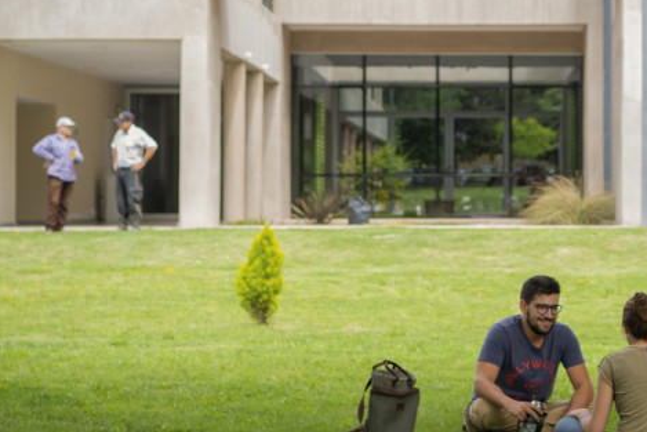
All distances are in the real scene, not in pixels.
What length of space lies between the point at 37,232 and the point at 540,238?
7.28 metres

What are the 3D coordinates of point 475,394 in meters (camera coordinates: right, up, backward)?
(0.83, -0.97, -7.12)

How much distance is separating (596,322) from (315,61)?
18814 millimetres

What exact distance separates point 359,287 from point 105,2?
808cm

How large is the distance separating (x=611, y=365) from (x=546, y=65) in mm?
24477

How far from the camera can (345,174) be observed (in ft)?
99.7

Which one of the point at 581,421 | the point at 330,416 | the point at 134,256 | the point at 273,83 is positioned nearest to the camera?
the point at 581,421

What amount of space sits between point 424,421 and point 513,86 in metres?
23.0

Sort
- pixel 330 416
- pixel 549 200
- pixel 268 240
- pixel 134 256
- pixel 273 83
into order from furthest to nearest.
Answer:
pixel 273 83 → pixel 549 200 → pixel 134 256 → pixel 268 240 → pixel 330 416

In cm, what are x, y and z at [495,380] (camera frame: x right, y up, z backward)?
(95, -90, -715)

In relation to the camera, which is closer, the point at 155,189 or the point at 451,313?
the point at 451,313

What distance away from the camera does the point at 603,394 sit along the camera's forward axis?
246 inches

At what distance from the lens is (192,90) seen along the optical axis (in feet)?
70.6

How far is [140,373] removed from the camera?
32.3ft

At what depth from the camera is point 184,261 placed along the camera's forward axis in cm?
1757

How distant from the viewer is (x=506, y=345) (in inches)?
279

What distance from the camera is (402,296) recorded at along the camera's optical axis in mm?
15349

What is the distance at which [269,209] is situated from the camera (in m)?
28.7

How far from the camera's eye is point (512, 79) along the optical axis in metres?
30.2

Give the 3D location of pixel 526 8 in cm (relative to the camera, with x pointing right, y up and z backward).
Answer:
(439, 450, -2778)

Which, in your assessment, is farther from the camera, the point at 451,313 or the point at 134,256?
the point at 134,256

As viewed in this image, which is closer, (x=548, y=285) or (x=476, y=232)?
(x=548, y=285)

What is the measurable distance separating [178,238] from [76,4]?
488cm
